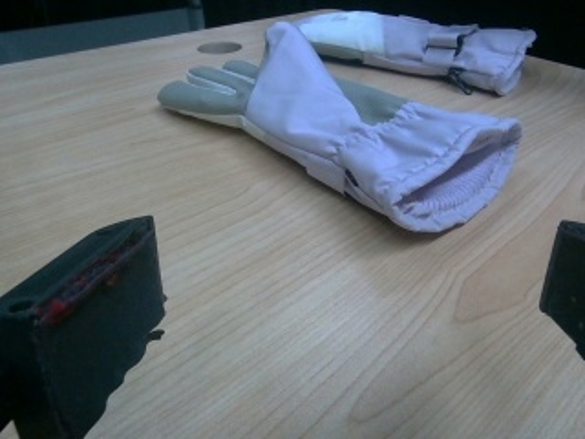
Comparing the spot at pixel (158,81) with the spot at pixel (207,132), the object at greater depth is the spot at pixel (158,81).
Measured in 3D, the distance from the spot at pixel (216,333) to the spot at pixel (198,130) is 179 mm.
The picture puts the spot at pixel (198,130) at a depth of 290 mm.
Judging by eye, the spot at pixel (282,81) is 245 mm from the camera.
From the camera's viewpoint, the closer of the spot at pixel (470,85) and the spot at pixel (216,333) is the spot at pixel (216,333).
